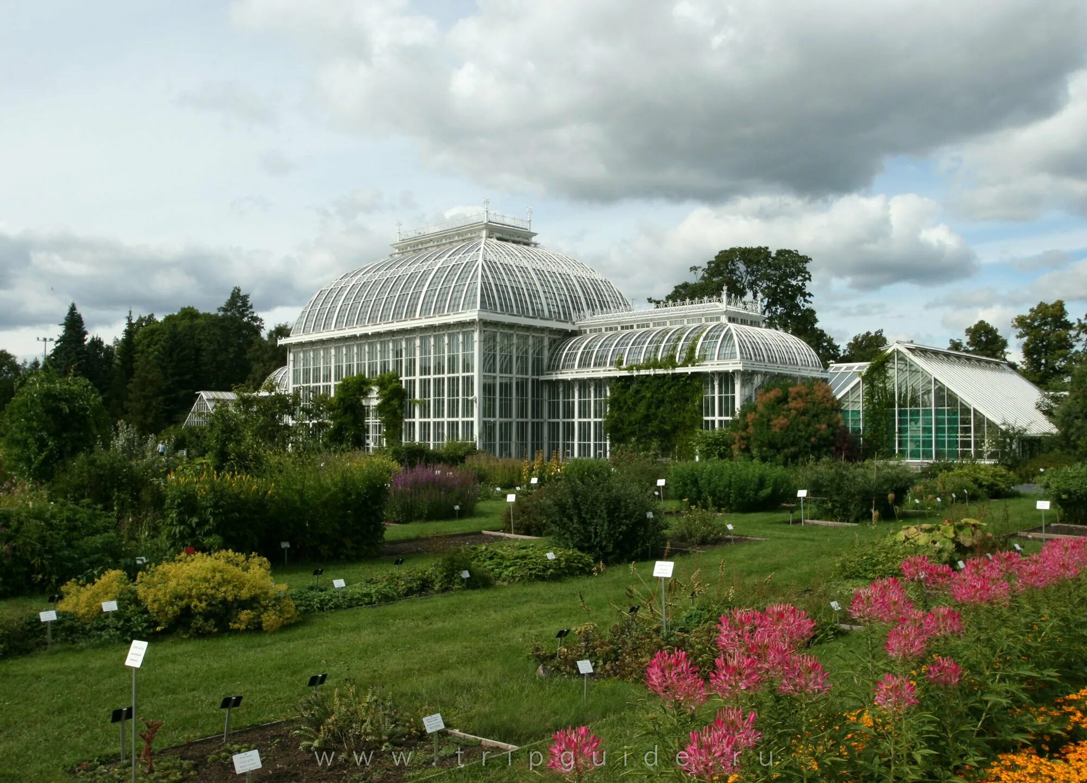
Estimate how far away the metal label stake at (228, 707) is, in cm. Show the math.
Opposite edges: (240, 695), (224, 742)
Real span ≈ 29.4 cm
Span in pixels = √((240 − 224)² + (742 − 695)²) = 50 px
Focal length ≈ 860 px
Depth = focal length × real span / span in pixels = 860 × 29.4 / 50 = 505.7 cm
